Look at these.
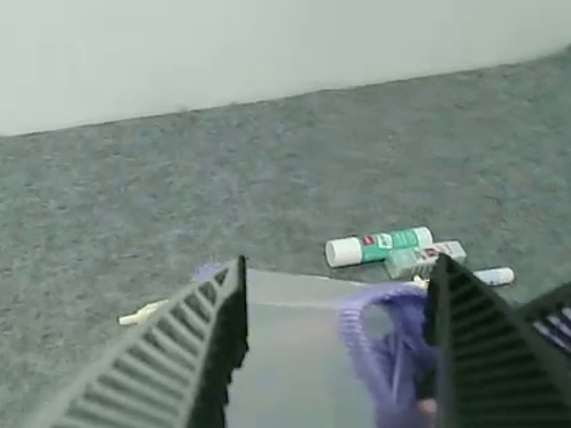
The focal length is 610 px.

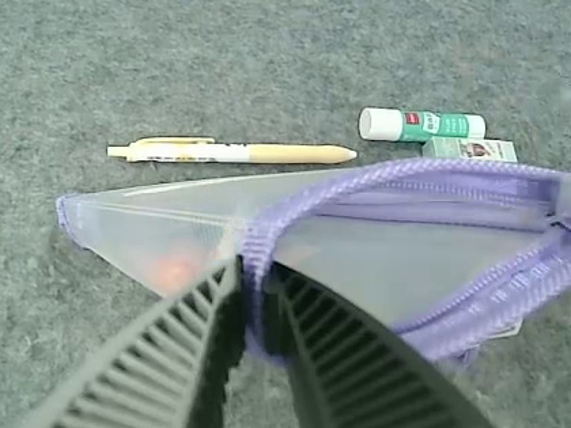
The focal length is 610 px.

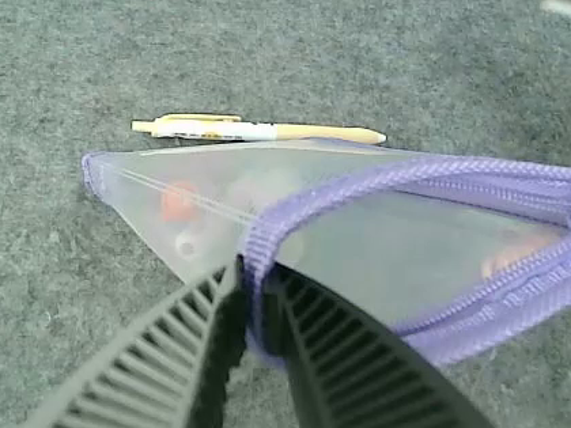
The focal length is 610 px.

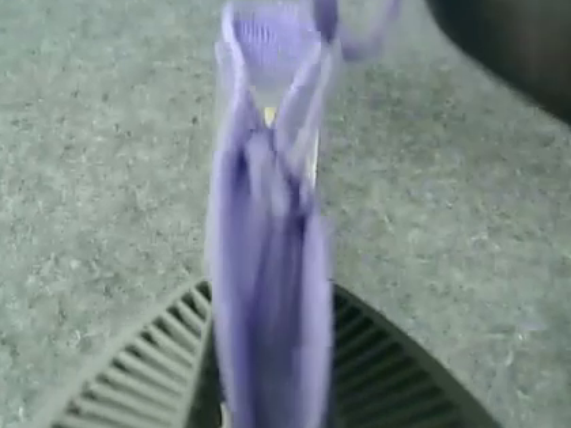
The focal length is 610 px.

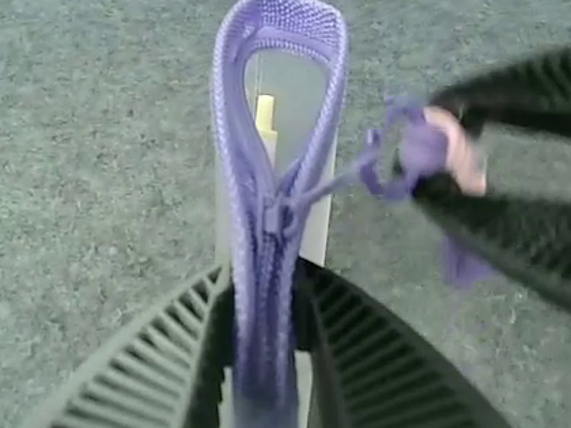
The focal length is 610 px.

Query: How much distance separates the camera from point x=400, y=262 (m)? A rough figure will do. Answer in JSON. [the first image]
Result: {"result_m": 0.45}
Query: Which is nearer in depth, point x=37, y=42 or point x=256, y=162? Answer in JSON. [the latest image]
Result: {"result": "point x=256, y=162"}
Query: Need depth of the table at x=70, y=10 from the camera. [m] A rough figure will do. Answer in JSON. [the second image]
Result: {"result_m": 0.37}
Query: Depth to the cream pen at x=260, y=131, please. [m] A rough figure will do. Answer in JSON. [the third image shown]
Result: {"result_m": 0.34}
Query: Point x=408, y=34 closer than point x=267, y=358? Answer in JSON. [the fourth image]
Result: {"result": false}
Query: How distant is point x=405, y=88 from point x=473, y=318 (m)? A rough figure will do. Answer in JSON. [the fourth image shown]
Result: {"result_m": 0.15}
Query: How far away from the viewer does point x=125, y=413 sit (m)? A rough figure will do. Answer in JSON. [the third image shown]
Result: {"result_m": 0.09}
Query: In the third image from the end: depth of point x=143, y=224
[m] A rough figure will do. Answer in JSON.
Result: {"result_m": 0.30}
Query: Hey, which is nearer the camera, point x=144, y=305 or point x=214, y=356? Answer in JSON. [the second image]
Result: {"result": "point x=214, y=356"}
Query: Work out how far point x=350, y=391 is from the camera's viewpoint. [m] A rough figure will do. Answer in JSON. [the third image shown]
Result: {"result_m": 0.10}
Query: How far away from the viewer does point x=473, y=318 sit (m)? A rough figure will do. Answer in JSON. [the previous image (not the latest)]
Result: {"result_m": 0.34}
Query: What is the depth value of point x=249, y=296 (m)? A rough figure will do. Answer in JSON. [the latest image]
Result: {"result_m": 0.12}
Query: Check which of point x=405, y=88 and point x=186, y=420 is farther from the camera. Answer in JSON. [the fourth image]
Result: {"result": "point x=405, y=88"}
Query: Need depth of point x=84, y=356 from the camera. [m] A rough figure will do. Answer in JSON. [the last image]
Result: {"result_m": 0.32}
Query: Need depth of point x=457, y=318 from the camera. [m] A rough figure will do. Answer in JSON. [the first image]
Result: {"result_m": 0.11}
